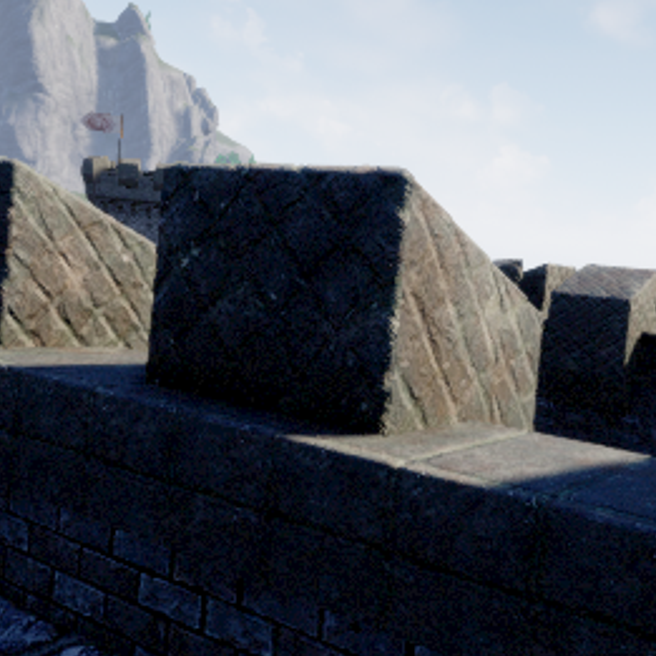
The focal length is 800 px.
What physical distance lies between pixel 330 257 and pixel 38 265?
86.6 inches

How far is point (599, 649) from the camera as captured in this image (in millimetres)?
2112

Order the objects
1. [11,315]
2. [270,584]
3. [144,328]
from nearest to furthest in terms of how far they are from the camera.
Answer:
[270,584] → [11,315] → [144,328]

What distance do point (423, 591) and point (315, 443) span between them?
0.63 meters

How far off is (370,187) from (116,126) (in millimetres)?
68998

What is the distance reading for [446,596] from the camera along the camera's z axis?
96.4 inches

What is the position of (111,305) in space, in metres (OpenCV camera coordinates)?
(-1.18, -0.14, 5.08)

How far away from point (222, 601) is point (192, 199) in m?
1.65

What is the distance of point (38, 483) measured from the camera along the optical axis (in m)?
3.88

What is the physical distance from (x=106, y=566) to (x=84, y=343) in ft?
5.66

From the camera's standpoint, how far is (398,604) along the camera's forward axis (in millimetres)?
2572

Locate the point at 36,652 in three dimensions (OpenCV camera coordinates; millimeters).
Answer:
(-1085, 1269, 3545)

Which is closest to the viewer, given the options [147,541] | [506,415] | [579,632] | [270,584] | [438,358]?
[579,632]

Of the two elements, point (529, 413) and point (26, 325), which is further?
point (26, 325)

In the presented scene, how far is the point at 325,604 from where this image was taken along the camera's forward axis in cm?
278

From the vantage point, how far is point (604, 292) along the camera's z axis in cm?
1184

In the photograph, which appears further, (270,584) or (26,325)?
(26,325)

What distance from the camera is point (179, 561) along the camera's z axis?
10.8 feet

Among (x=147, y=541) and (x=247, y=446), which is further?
(x=147, y=541)

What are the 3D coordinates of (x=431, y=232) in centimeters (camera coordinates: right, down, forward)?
(41, -37, 305)

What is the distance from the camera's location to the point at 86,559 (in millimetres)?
3667

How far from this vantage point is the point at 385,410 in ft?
9.84

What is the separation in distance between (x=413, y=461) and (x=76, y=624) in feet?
6.03
